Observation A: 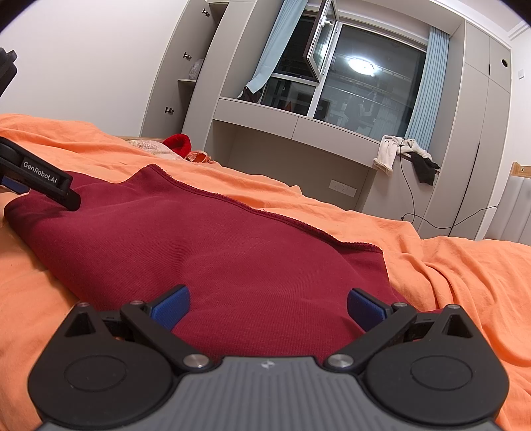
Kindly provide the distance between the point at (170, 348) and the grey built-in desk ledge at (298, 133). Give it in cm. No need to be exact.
189 centimeters or so.
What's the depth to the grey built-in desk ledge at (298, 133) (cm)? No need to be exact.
Around 177 centimeters.
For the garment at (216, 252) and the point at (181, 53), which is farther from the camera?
I think the point at (181, 53).
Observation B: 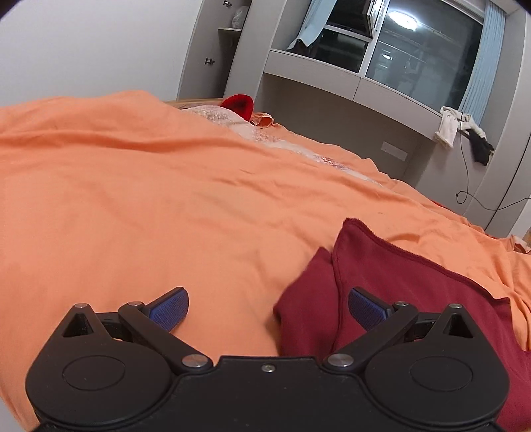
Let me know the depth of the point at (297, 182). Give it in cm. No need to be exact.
46 centimeters or so.
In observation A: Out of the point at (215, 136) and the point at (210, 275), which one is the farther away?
Looks like the point at (215, 136).
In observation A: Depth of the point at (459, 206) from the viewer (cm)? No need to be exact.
That's 148 centimeters.
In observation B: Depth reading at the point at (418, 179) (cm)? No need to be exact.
It's roughly 160 centimeters from the lens.
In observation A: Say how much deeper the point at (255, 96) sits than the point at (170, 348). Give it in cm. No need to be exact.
Around 194 centimeters, I think.
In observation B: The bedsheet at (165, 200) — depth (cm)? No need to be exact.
Close to 28 centimeters.
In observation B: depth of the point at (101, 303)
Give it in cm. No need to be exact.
It's about 12 centimeters away.
